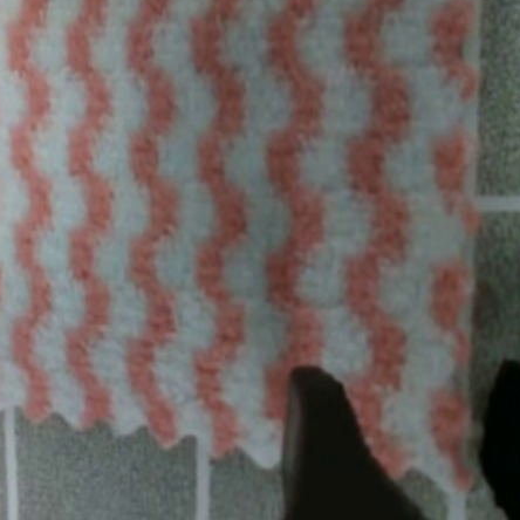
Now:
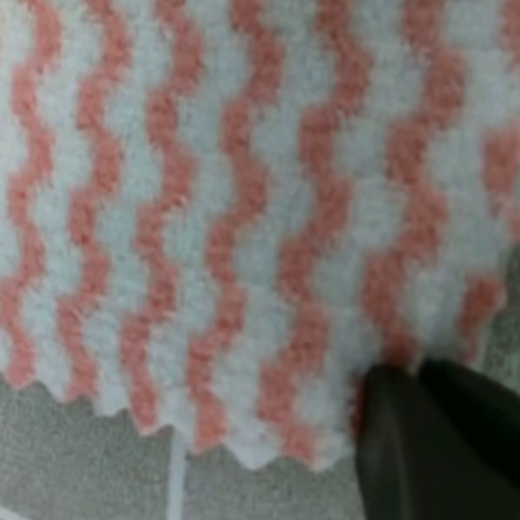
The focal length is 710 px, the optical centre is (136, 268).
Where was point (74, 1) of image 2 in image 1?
[58, 64]
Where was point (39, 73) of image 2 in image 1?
[33, 130]
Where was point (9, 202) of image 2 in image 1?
[17, 248]
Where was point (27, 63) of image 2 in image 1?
[22, 123]
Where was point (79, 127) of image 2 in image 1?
[71, 173]
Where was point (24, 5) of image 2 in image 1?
[15, 73]
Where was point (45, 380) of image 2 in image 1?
[61, 410]
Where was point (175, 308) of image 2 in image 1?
[175, 329]
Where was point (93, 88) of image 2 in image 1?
[81, 138]
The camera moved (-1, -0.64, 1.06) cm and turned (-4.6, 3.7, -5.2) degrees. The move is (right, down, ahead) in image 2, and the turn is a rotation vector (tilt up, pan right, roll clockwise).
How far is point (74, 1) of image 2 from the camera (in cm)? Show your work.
Match in image 1: (58, 64)
Lens distortion: small
Corrected for the turn = (58, 64) rotated by (4.6, -3.7, 5.2) degrees = (31, -10)
Disparity in x = 31 - 74 = -43 px
Pixels from centre = 31 - 136 = -105 px
Depth = (focal length × move right - pixels from centre × move ahead) / disparity = (710 × (-1) - (-105) × 1.06) / (-43) = (-710 - (-111.3)) / (-43) = -598.7 / (-43) = 13.9 cm
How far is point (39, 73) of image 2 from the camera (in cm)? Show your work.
Match in image 1: (33, 130)
Lens distortion: small
Corrected for the turn = (33, 130) rotated by (4.6, -3.7, 5.2) degrees = (-1, 57)
Disparity in x = -1 - 39 = -40 px
Pixels from centre = -1 - 136 = -137 px
Depth = (focal length × move right - pixels from centre × move ahead) / disparity = (710 × (-1) - (-137) × 1.06) / (-40) = (-710 - (-145.22)) / (-40) = -564.78 / (-40) = 14.1 cm
